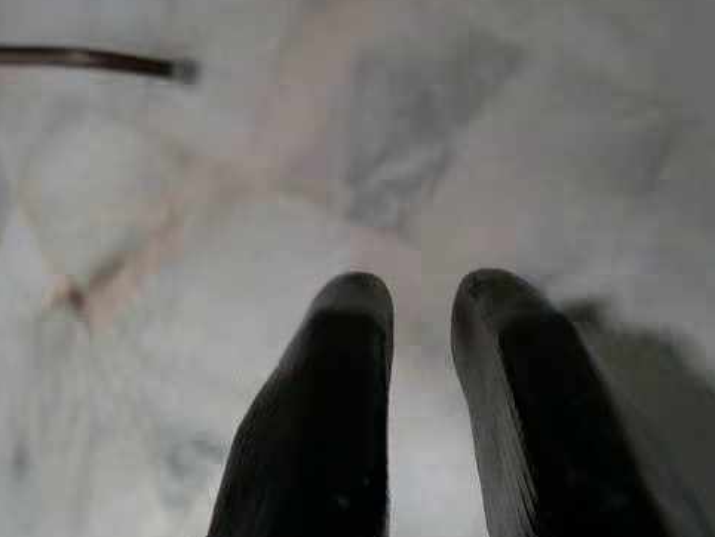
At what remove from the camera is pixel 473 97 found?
2.173ft

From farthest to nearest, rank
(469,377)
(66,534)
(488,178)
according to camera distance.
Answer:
(66,534) → (488,178) → (469,377)

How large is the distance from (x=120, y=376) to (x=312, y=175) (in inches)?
13.67

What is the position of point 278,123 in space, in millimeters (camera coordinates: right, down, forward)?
(-94, -173, 711)

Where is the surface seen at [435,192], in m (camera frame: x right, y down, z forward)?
(0.088, -0.087, 0.672)

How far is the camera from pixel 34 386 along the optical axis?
0.79 m

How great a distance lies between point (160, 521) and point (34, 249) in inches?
15.19

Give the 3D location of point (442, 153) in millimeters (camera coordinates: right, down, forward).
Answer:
(97, -130, 670)

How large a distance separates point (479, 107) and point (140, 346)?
0.50m

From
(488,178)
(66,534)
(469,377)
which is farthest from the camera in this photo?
(66,534)

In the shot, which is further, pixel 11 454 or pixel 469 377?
pixel 11 454

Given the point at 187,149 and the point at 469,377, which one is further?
the point at 187,149

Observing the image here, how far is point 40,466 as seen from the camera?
0.79 meters

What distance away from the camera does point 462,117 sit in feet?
2.18

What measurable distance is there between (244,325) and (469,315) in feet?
2.13

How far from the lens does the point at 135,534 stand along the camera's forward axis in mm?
761

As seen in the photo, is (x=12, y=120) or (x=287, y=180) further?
(x=12, y=120)

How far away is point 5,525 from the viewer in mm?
814

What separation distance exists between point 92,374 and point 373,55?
52.5 cm

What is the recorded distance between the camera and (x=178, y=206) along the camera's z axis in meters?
0.74

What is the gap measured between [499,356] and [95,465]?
0.82m

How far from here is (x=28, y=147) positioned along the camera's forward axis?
818mm

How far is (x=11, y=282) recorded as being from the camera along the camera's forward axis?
0.81 m
